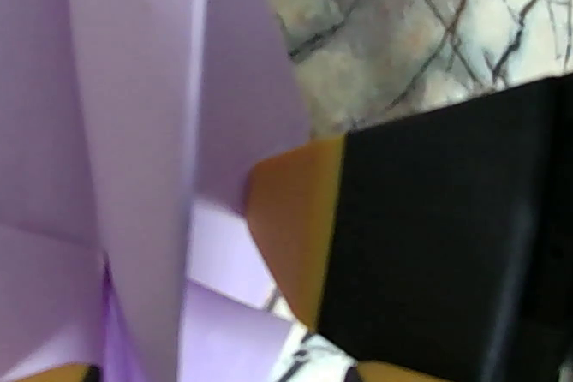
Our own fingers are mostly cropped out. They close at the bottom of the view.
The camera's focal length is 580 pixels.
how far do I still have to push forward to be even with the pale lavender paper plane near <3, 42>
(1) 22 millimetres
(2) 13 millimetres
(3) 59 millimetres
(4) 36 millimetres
(4) 36 millimetres
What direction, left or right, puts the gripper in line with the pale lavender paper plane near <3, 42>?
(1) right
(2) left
(2) left
